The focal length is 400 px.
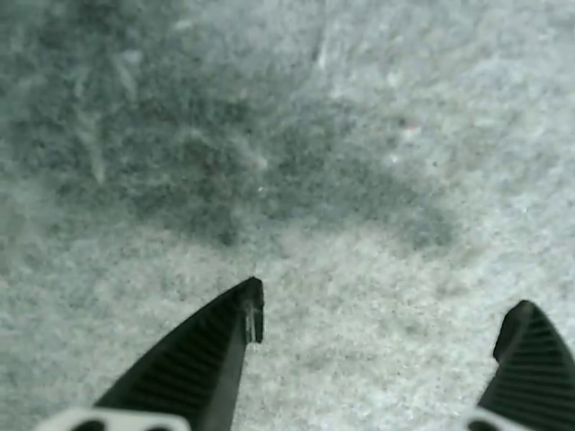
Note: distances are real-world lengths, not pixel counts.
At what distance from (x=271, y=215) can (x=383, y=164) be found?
0.038 metres

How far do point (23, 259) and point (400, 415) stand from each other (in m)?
0.142

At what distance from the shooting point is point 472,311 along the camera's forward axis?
0.139 meters

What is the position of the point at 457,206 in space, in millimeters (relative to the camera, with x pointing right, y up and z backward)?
(50, 3, -128)

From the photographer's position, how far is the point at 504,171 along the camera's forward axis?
0.126m

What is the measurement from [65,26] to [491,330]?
16.4 cm

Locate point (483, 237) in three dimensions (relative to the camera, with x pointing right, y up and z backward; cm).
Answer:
(6.0, -0.7, -13.1)

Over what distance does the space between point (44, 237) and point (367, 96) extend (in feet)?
0.363

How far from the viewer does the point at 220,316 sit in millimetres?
105

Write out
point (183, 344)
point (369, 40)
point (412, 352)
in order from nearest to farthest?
1. point (183, 344)
2. point (369, 40)
3. point (412, 352)

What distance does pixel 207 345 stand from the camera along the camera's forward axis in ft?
0.312

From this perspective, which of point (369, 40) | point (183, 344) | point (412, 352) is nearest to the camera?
point (183, 344)

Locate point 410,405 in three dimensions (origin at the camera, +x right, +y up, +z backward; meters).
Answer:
(0.041, -0.070, -0.150)

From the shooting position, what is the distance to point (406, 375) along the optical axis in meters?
0.146

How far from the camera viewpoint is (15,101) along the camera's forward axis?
0.390 feet

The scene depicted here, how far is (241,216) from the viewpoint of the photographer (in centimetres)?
12.8

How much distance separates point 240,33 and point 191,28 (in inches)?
0.54

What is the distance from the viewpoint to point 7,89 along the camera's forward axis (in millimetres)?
118

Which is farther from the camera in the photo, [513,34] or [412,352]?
[412,352]

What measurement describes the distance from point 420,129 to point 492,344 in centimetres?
8.0

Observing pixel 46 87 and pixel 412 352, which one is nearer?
pixel 46 87

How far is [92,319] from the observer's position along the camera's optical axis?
139mm
